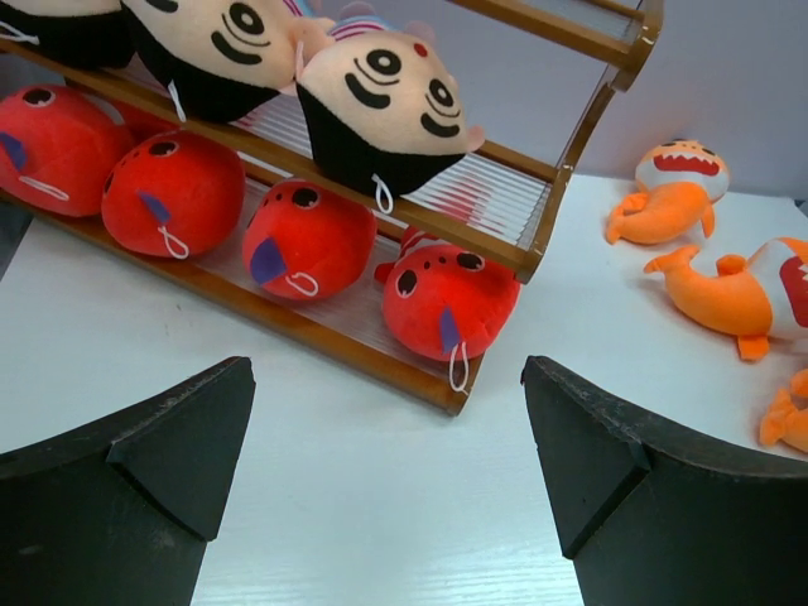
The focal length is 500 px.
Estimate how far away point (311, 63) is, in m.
0.31
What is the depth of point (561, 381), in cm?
11.7
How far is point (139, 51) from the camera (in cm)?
34.4
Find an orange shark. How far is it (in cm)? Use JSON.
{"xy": [679, 176], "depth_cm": 66.4}
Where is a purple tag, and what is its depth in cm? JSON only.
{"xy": [450, 333], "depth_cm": 37.0}
